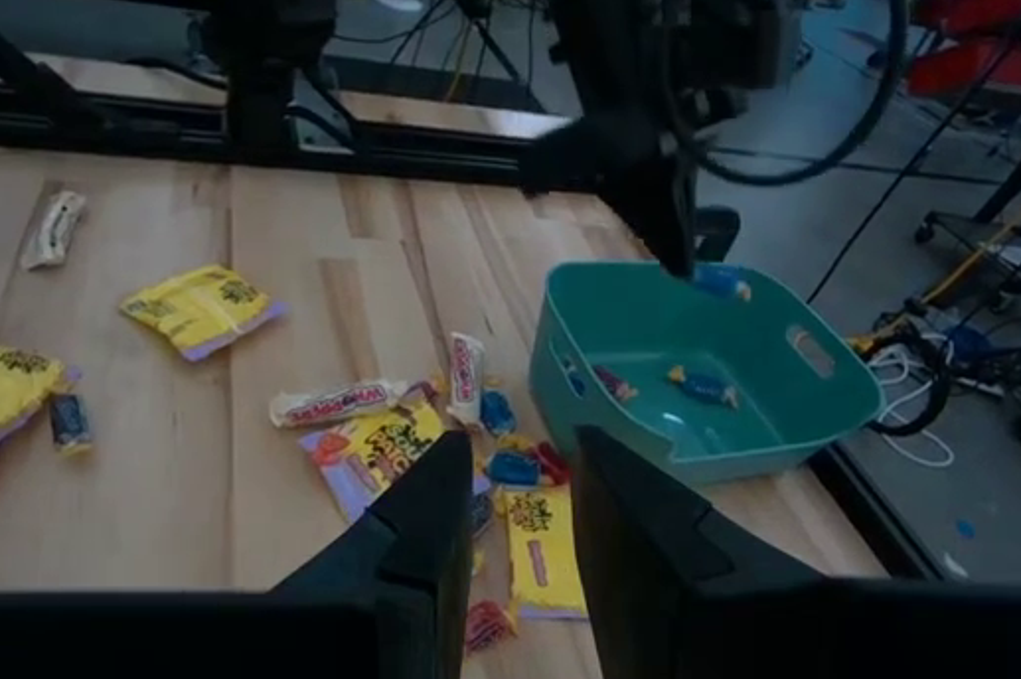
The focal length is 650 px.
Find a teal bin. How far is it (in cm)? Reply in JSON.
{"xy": [628, 320], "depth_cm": 47.3}
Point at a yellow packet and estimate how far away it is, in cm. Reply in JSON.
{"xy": [204, 308], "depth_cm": 40.9}
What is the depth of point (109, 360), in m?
0.379
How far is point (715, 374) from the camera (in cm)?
49.7
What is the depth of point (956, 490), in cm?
175.2
